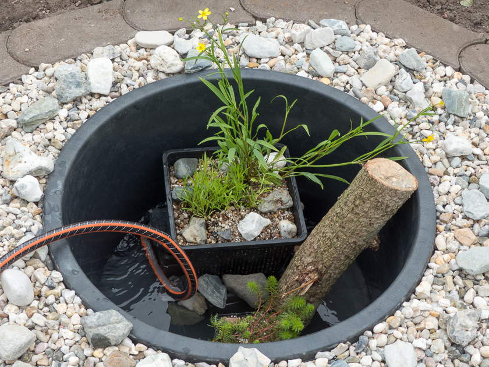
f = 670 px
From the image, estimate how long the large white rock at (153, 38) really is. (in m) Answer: 0.09 m.
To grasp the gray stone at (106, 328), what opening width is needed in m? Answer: 0.08 m.
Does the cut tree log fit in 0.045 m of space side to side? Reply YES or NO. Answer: NO.
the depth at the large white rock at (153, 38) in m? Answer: 1.55 m.
